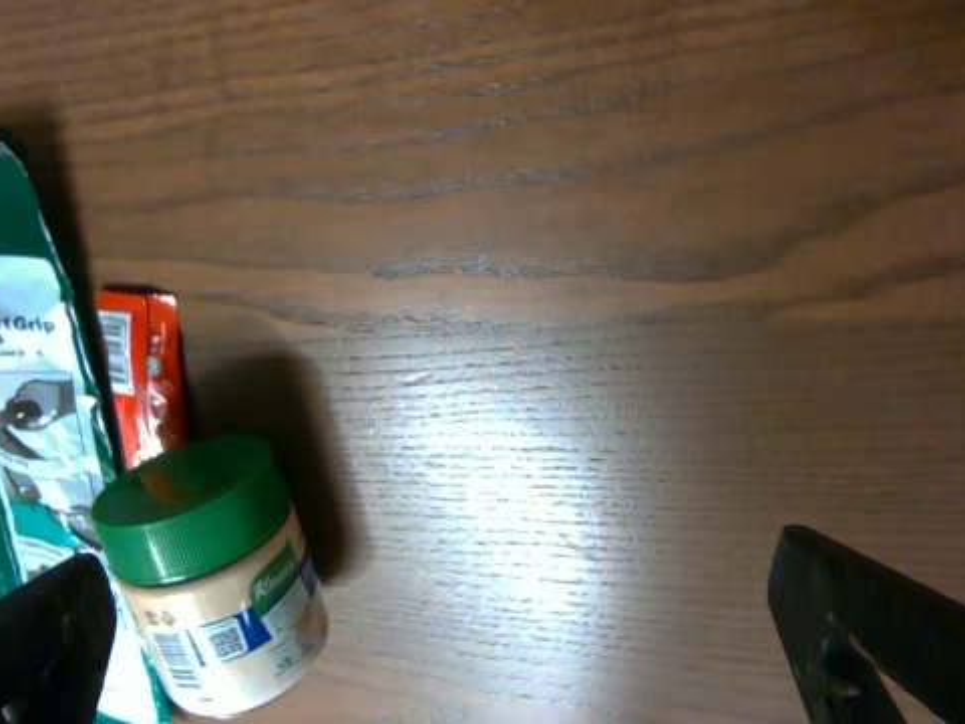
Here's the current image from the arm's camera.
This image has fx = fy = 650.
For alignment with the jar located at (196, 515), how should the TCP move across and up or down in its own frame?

It's 7.5 cm to the left and 6.3 cm down.

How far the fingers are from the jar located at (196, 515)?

Something like 13.9 cm.

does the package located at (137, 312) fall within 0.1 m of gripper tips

no

